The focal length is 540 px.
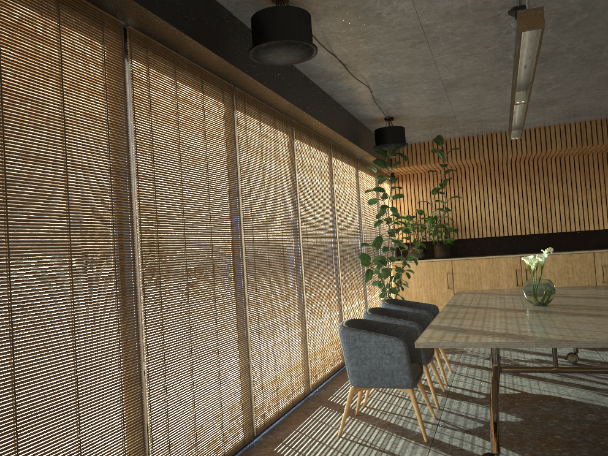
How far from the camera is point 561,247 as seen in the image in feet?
34.7

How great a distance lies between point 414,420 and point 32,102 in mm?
4002

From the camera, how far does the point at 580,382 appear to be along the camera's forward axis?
5.79m

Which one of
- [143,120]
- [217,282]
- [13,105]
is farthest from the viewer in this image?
[217,282]

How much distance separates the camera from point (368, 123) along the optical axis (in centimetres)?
838

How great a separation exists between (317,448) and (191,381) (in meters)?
1.28

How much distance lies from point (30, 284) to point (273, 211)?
303 cm

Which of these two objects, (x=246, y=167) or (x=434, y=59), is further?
(x=434, y=59)

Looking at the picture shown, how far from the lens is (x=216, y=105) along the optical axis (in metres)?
4.44

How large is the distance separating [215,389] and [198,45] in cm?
250

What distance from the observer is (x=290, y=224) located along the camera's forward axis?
19.1ft

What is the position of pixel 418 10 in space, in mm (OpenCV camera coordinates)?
(933, -1779, 4450)

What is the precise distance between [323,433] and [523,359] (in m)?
3.57

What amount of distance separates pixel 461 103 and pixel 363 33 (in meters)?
3.19

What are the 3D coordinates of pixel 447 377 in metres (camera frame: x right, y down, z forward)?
(1.69, 1.76, 6.41)

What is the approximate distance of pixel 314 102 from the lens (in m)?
6.14

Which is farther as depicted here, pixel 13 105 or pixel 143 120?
pixel 143 120

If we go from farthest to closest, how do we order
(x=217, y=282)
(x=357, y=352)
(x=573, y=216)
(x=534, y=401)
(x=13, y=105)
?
(x=573, y=216)
(x=534, y=401)
(x=357, y=352)
(x=217, y=282)
(x=13, y=105)

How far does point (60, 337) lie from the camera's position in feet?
8.86

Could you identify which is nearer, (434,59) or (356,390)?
(356,390)

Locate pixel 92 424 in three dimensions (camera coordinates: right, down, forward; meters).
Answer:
(-1.11, 1.03, 2.85)

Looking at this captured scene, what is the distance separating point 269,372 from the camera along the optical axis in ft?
16.4

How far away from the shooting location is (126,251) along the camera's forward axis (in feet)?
10.6
